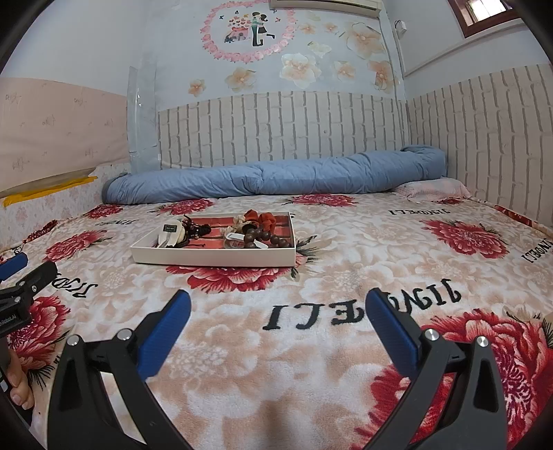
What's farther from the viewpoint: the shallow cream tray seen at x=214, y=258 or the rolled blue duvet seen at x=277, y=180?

rolled blue duvet

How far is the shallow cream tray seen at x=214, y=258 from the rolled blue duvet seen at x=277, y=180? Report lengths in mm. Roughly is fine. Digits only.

669

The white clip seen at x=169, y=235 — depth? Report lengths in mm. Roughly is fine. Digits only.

424

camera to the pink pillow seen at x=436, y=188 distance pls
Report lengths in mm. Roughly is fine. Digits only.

790

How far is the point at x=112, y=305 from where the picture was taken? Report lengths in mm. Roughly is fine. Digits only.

232

